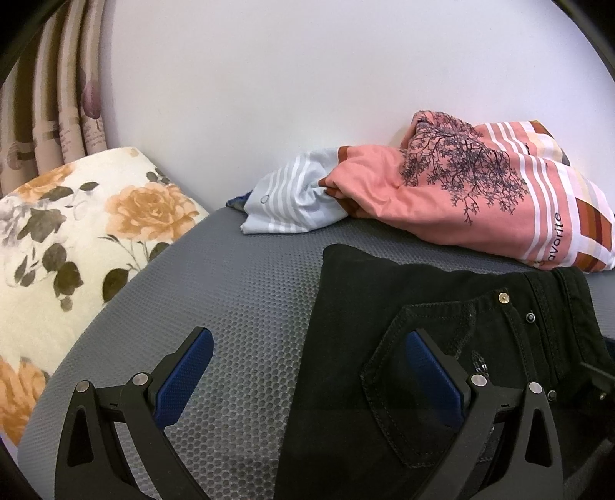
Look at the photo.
[request] Tell me the distance from the viewpoint to point 332,92.
A: 192 millimetres B: 567 millimetres C: 112 millimetres D: 330 millimetres
[reply] D
[request] Find the depth of point 320,252.
A: 275 millimetres B: 193 millimetres C: 392 millimetres D: 559 millimetres
[reply] A
[request] Depth reading at point 179,365?
A: 76 millimetres B: 212 millimetres C: 127 millimetres D: 355 millimetres
[reply] A
[request] What's the range from the camera to point 371,73?
A: 149 millimetres B: 292 millimetres
[reply] B
[request] Depth of point 376,132 from the viewer?
A: 36 millimetres B: 77 millimetres C: 352 millimetres D: 165 millimetres
[reply] C
[request] i need the depth for point 218,399
A: 233 millimetres B: 136 millimetres
[reply] B
